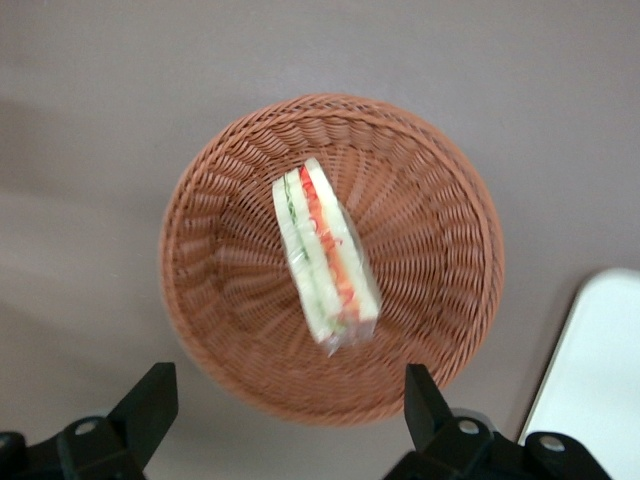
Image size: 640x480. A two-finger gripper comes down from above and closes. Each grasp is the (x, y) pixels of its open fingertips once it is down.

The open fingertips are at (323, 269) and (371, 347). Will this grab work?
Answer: No

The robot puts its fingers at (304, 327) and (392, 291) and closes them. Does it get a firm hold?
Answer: Yes

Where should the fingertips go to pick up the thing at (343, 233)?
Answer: [[284, 310], [386, 250]]

